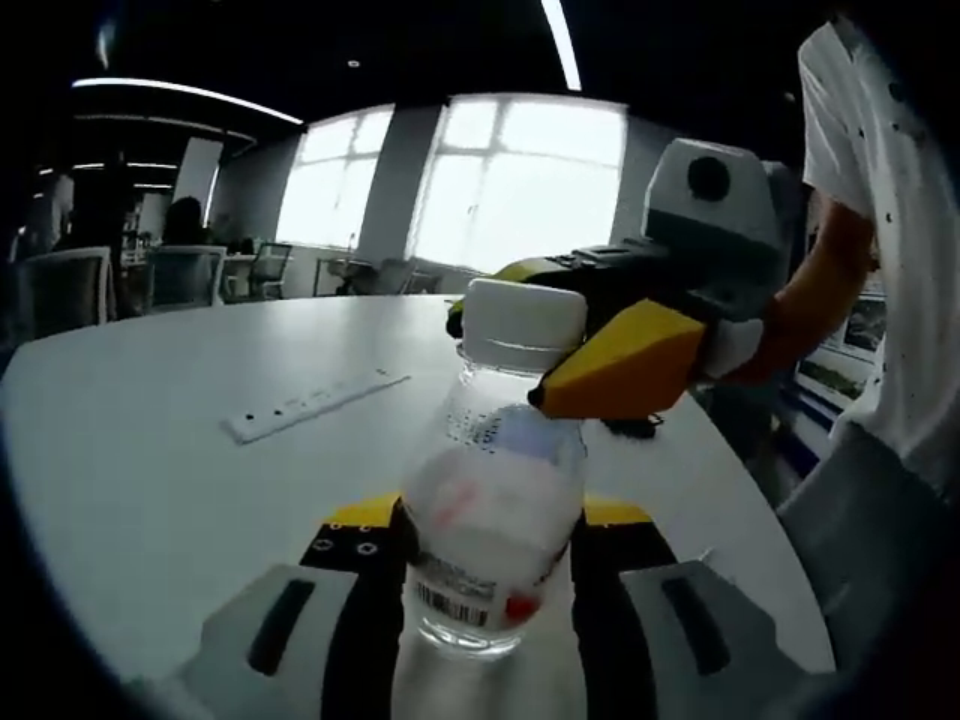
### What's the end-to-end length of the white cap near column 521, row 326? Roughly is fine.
approximately 3 centimetres

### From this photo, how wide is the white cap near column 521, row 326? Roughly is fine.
approximately 2 centimetres

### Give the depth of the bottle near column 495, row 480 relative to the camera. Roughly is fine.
approximately 8 centimetres

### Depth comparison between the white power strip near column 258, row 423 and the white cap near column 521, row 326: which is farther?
the white power strip

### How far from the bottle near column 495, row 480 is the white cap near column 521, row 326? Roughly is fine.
approximately 4 centimetres

